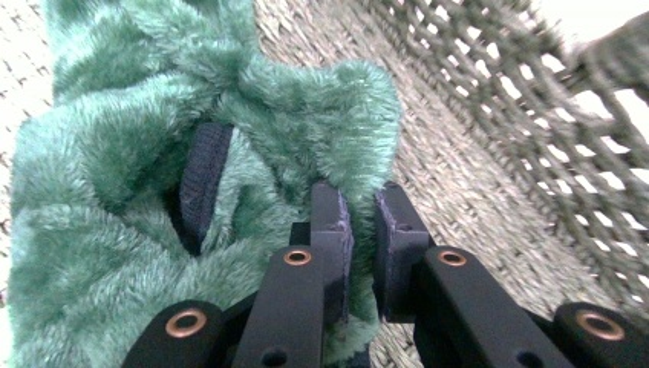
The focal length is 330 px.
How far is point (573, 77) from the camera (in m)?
0.086
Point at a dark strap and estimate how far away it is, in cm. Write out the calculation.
Position in the image: (204, 184)
Edge pixels: (185, 243), (215, 122)
Apparent size = √((215 − 185)² + (243 − 122)²) = 125 px
Actual size ≈ 4.3 cm
Depth = focal length × actual size ÷ apparent size = 330 × 4.3 ÷ 125 = 11.4 cm
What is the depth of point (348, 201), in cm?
9.6
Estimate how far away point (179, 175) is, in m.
0.119
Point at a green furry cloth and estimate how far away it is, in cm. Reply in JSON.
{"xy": [155, 253], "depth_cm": 9.9}
